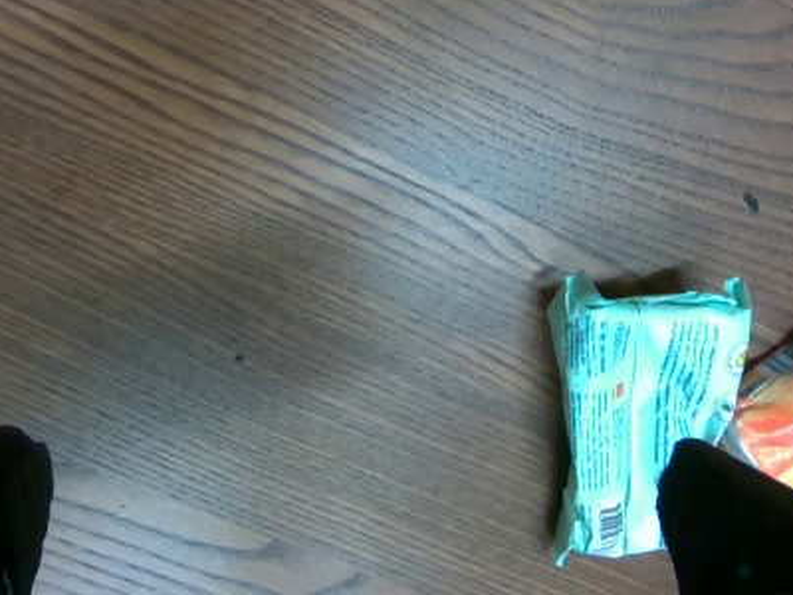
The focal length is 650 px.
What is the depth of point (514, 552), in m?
0.276
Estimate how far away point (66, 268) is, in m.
0.245
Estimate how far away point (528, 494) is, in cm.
27.3
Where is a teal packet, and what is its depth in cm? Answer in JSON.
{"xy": [653, 350], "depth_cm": 23.9}
